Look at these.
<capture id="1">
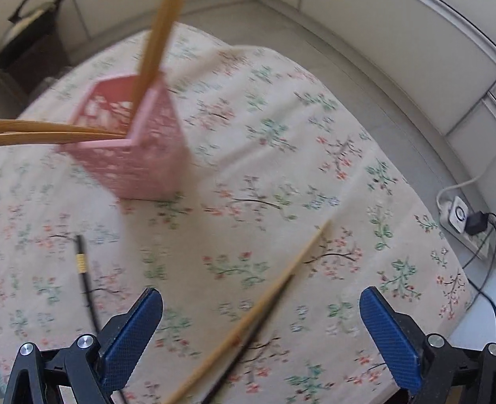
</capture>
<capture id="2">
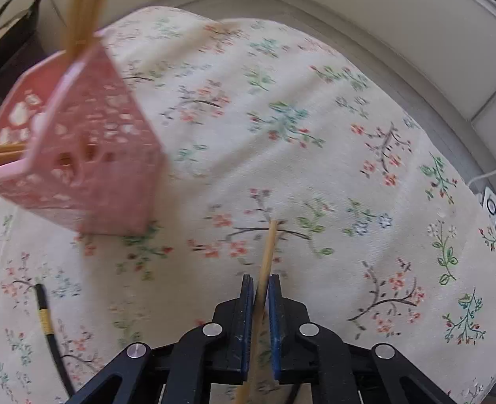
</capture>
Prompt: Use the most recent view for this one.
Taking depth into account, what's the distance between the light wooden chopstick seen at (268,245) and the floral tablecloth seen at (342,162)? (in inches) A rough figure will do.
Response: ~3 inches

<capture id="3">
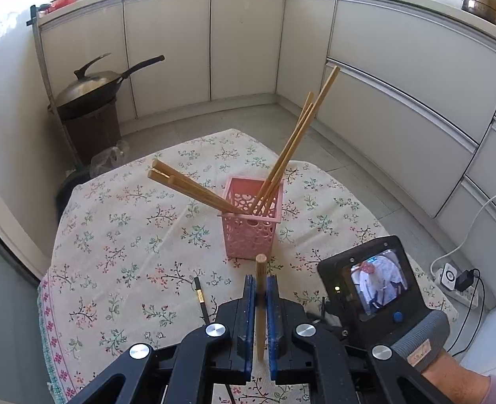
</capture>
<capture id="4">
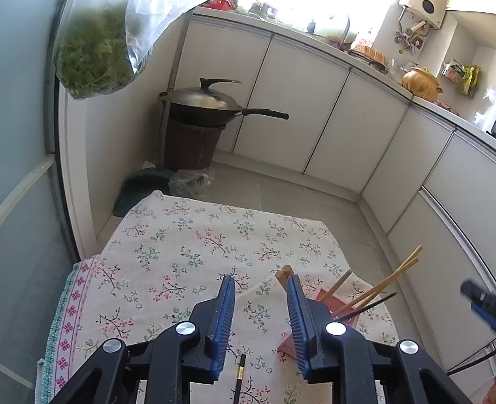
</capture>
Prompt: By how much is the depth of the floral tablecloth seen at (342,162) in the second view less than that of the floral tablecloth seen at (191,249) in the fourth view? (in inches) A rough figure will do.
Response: 11 inches

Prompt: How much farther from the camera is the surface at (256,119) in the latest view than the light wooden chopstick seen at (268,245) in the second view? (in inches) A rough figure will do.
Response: 40 inches

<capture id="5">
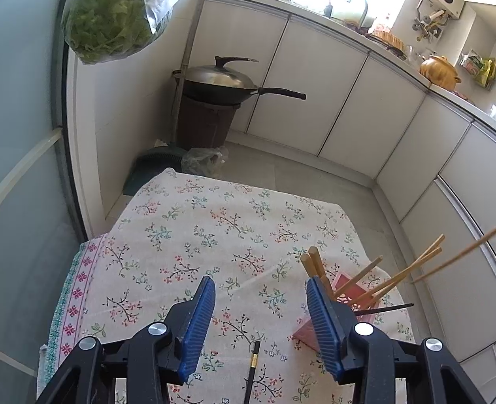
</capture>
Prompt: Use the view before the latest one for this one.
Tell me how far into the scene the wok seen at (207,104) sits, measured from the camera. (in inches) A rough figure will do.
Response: ~33 inches

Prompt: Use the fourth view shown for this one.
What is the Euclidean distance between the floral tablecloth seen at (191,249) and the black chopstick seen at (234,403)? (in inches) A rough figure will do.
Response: ~11 inches

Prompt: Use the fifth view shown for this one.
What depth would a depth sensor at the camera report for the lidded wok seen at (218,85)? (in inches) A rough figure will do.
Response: ~30 inches

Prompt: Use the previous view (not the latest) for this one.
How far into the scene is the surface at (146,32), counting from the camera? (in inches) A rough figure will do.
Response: ~6 inches

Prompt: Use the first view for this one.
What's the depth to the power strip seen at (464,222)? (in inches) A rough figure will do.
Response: ~17 inches

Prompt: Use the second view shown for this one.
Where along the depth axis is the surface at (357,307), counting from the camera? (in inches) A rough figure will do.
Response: ~5 inches

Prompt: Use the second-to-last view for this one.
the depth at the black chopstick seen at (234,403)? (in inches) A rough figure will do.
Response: ~9 inches

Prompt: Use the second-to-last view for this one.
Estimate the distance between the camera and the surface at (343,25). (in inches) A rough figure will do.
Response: ~44 inches

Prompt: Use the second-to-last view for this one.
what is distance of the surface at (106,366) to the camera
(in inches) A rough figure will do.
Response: ~2 inches

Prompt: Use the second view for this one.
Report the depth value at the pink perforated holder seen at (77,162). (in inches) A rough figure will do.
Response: ~3 inches

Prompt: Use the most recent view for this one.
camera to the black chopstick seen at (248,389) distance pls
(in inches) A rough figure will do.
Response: ~9 inches

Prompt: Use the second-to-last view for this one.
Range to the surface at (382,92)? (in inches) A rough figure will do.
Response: ~40 inches

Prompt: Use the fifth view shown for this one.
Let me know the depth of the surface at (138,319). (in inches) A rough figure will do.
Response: ~11 inches

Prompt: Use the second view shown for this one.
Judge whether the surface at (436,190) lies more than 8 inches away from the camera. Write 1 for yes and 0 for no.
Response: 0

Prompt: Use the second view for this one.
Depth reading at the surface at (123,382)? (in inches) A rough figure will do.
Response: ~2 inches

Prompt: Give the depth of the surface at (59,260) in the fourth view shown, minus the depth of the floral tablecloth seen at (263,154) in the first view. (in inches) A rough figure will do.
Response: 3 inches

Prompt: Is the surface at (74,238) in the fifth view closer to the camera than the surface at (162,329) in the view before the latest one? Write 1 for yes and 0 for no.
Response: 0

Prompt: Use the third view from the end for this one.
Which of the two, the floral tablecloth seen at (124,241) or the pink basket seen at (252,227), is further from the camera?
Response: the floral tablecloth

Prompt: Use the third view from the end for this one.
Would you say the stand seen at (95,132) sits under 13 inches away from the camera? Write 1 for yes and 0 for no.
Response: 0

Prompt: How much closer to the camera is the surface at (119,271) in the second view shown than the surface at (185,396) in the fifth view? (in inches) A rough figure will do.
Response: 3 inches

